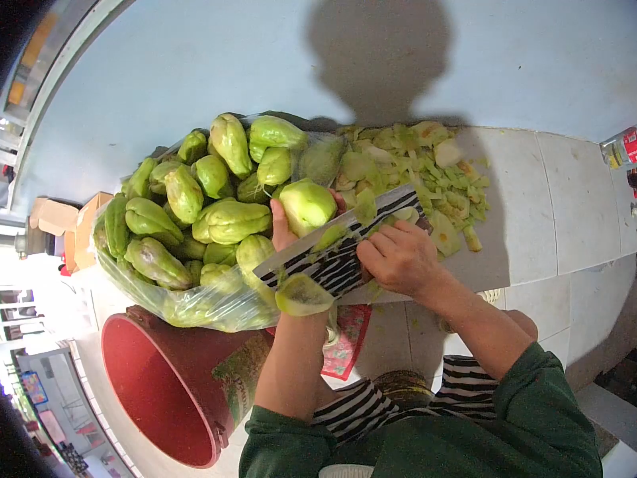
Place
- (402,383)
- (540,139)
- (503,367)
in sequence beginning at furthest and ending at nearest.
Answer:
(402,383)
(540,139)
(503,367)

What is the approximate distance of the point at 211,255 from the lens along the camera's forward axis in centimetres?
46.0

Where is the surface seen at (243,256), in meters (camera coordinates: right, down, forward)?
(-0.130, 0.031, 0.410)

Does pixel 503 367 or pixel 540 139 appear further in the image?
pixel 540 139

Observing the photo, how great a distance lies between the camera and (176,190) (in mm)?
367

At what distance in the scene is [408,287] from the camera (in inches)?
10.57

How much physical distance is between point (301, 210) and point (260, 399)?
0.259 metres

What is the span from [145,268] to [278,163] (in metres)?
0.305

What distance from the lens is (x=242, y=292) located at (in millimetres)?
389

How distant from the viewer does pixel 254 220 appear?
40.9 cm

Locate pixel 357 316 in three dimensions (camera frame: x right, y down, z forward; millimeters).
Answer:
(128, 263, 791)

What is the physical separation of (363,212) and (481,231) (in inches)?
13.62

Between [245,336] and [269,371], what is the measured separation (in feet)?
1.312

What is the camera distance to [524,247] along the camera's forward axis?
0.420 meters

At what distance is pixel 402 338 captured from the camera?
77.6 cm

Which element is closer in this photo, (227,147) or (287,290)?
(287,290)

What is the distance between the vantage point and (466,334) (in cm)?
25.9

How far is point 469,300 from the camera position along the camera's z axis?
25.9 centimetres

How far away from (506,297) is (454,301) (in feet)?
2.221

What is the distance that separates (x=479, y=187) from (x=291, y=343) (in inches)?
19.20

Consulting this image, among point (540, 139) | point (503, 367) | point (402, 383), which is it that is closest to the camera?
point (503, 367)

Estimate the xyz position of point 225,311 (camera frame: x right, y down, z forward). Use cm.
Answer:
(-16.2, 12.4, 38.6)

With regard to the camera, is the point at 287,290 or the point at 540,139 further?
the point at 540,139
